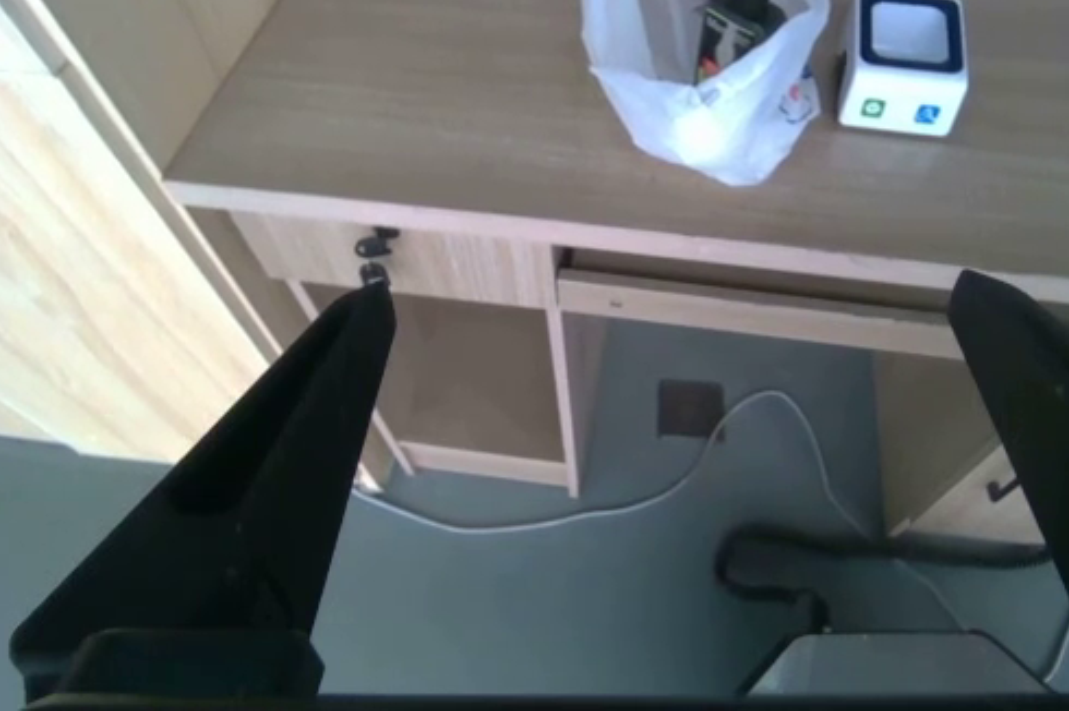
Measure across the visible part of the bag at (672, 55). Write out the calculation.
Actual size ≈ 15.2 cm
Edge pixels: (590, 55), (808, 55)
Apparent size = 808 - 590 = 218 px
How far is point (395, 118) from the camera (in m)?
0.60
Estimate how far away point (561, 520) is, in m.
1.10
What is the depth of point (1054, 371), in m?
0.10
